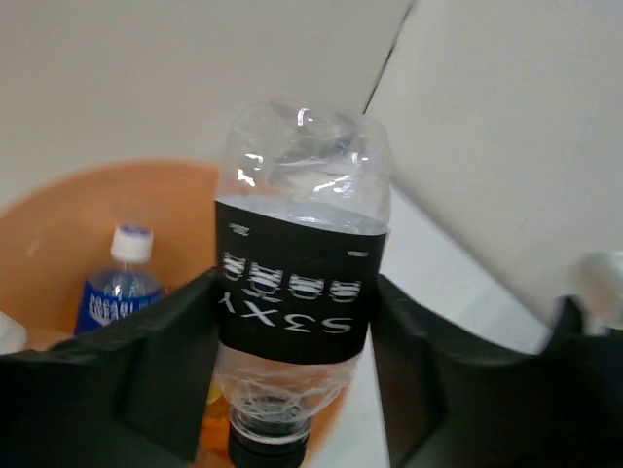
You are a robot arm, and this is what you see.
The vector from the black-label bottle near (297, 302) to the point at (346, 172) has a length of 4.4 centimeters.
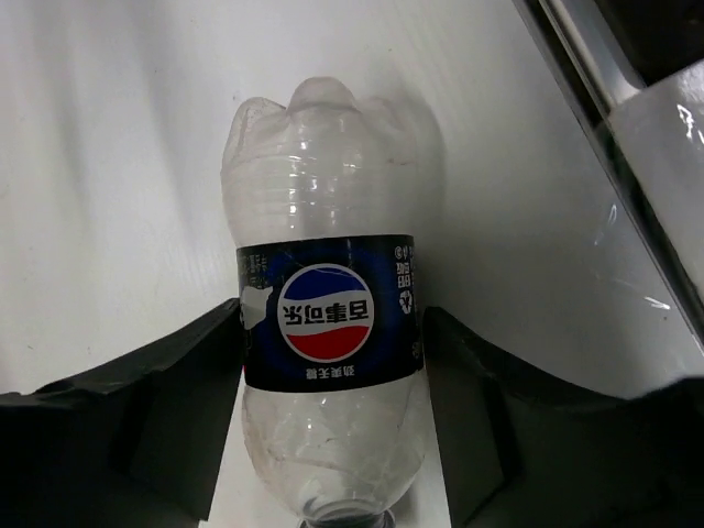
The vector from the blue-labelled bottle near (330, 221) to the point at (585, 154) has a length of 8.3 centimeters.
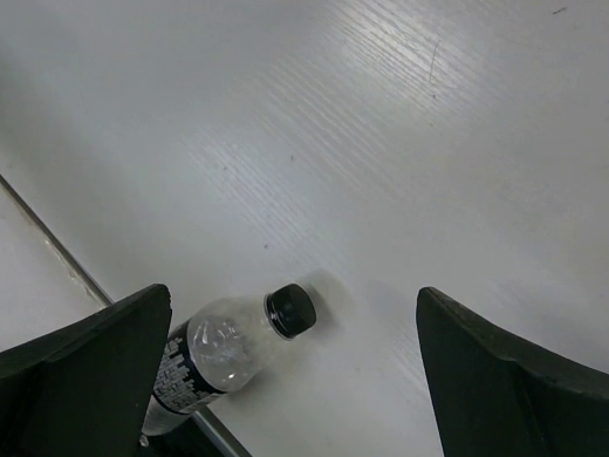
The vector from the black-capped bottle near (218, 352) to the tabletop near (451, 100) has a length of 19.7 centimeters.
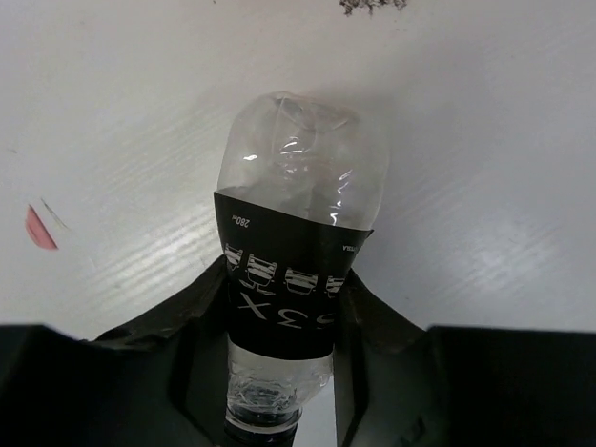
The vector from the point at (30, 64) to the black label near (296, 244) has a length of 14.6 centimeters.
